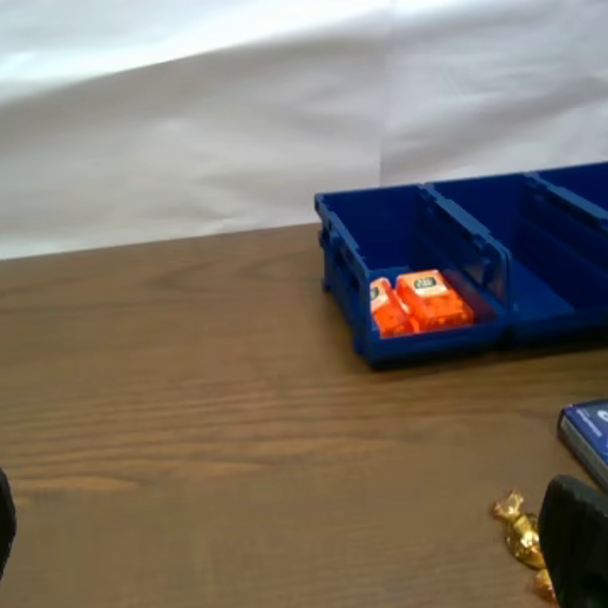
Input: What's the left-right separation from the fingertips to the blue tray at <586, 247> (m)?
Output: Right by 0.228 metres
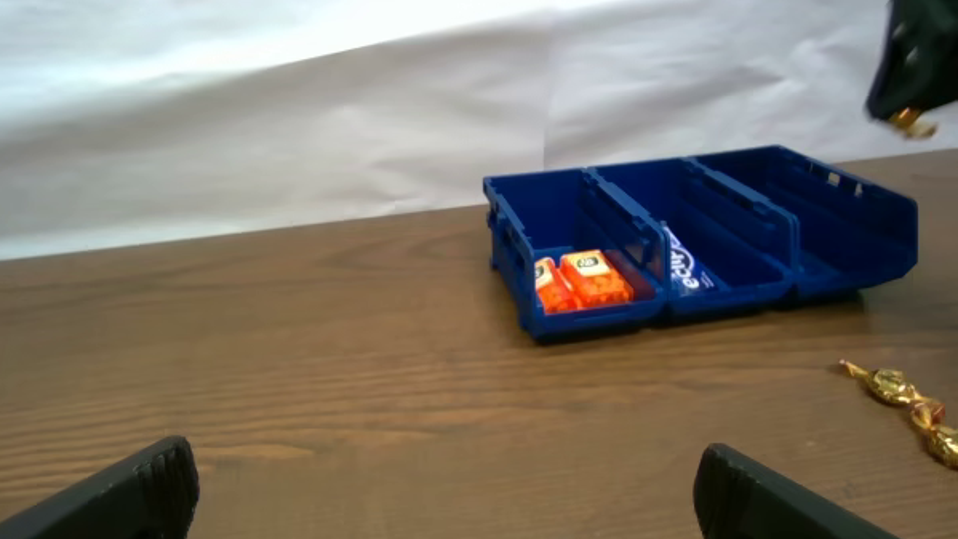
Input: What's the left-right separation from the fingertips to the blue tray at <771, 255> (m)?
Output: Right by 0.240 metres
